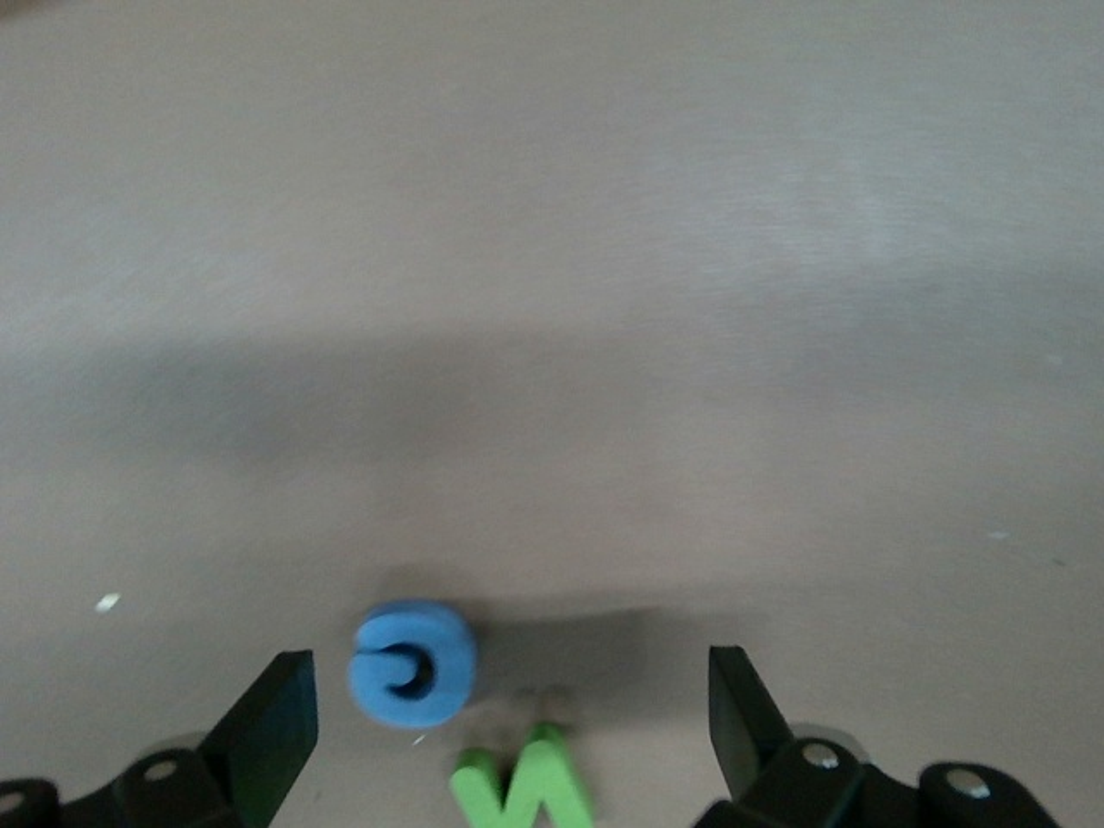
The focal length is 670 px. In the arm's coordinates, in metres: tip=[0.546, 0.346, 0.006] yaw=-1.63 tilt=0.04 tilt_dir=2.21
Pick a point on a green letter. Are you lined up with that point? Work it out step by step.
Green letter: pixel (526, 785)
Spot straight below the gripper: (515, 640)
Offset right in the image ~ 0.003 m
Offset up in the image ~ -0.037 m
Image right, in the arm's axes = (cos(yaw), sin(yaw)) = (cos(-1.63), sin(-1.63)) = (-0.059, -0.998)
Image up, in the arm's axes = (-sin(yaw), cos(yaw)) = (0.998, -0.059)
Move = offset right * image right + offset up * image up = 0.003 * (-0.059, -0.998) + (-0.037) * (0.998, -0.059) = (-0.037, -0.001) m
Goal = tip + move = (0.546, 0.346) + (-0.037, -0.001) = (0.509, 0.345) m
Length of the move = sqrt((-0.037)**2 + (-0.001)**2) = 0.037 m
Lined up (within 0.02 m)? 0.037 >= 0.02, so no
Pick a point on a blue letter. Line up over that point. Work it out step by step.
Blue letter: pixel (413, 661)
Spot straight below the gripper: (515, 640)
Offset right in the image ~ -0.025 m
Offset up in the image ~ -0.001 m
Image right, in the arm's axes = (cos(yaw), sin(yaw)) = (cos(-1.63), sin(-1.63)) = (-0.059, -0.998)
Image up, in the arm's axes = (-sin(yaw), cos(yaw)) = (0.998, -0.059)
Move = offset right * image right + offset up * image up = -0.025 * (-0.059, -0.998) + (-0.001) * (0.998, -0.059) = (0.000, 0.025) m
Goal = tip + move = (0.546, 0.346) + (0.000, 0.025) = (0.546, 0.371) m
Length of the move = sqrt(0.000**2 + 0.025**2) = 0.025 m
Lined up already (within 0.02 m)? 0.025 >= 0.02, so no
